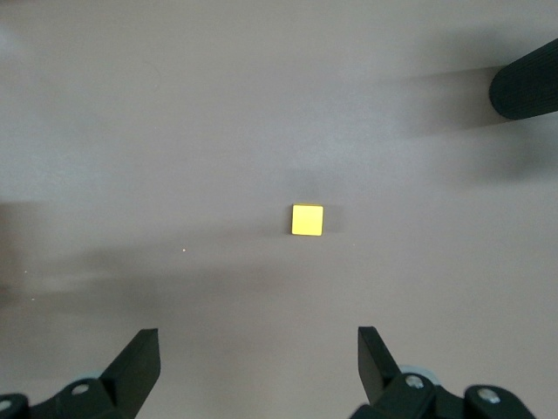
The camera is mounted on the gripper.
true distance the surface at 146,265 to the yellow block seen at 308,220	31.9 cm
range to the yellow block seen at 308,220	56.3 cm
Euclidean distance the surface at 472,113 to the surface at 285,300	47.1 cm
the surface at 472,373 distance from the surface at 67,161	85.2 cm
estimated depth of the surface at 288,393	64.4 cm
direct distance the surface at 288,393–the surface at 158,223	40.6 cm
